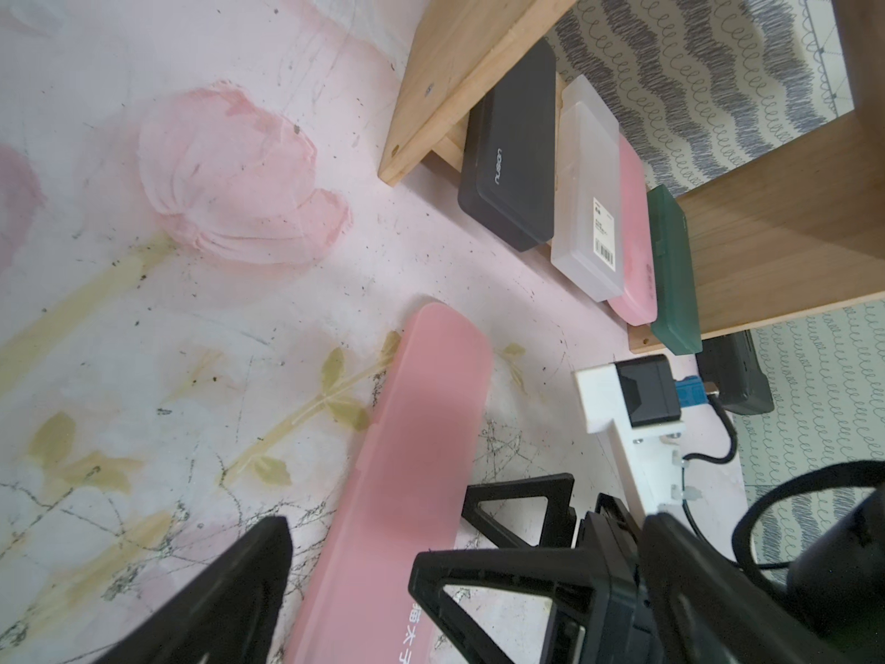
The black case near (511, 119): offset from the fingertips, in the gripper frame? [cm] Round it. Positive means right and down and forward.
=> [+3, -9, +23]
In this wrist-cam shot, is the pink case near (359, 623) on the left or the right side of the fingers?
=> left
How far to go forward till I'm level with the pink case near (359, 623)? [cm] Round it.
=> 5
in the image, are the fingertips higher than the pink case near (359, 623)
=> Yes
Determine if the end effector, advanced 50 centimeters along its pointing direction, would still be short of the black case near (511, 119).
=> No
